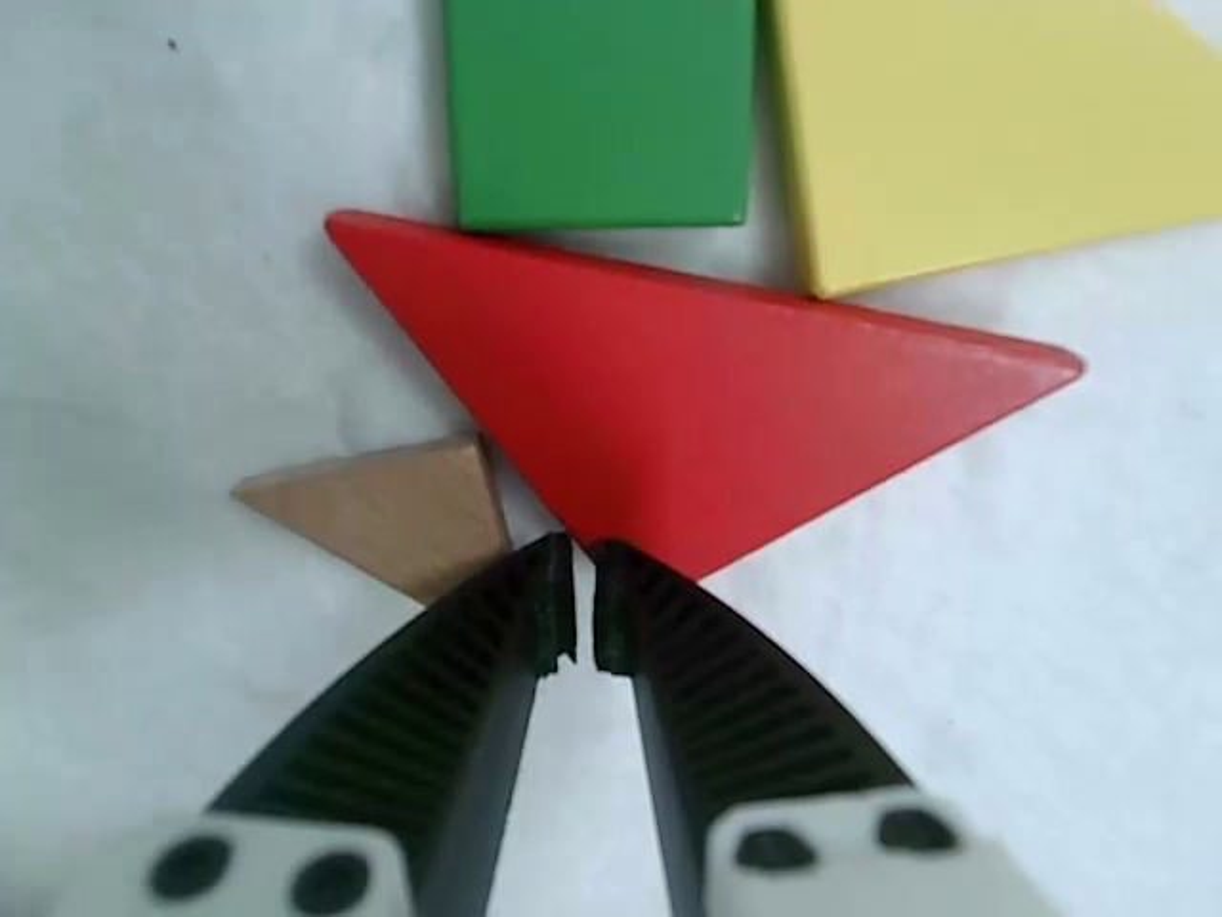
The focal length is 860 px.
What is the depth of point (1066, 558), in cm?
12.6
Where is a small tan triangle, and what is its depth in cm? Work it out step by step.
Location: (392, 509)
Edge pixels: (361, 456), (383, 582)
Span in the image = sqrt((383 - 361)^2 + (582 - 456)^2) = 128 px
True span ≈ 1.9 cm
Depth = focal length * true span / span in the image = 860 * 1.9 / 128 = 12.8 cm
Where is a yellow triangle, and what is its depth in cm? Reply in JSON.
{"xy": [955, 125], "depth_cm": 9.5}
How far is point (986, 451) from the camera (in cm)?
12.1
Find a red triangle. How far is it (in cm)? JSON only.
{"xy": [688, 411], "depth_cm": 10.9}
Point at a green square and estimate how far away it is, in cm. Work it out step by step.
Location: (594, 106)
Edge pixels: (449, 116), (751, 116)
Span in the image = 751 - 449 = 302 px
True span ≈ 3.3 cm
Depth = focal length * true span / span in the image = 860 * 3.3 / 302 = 9.4 cm
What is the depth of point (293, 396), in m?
0.12
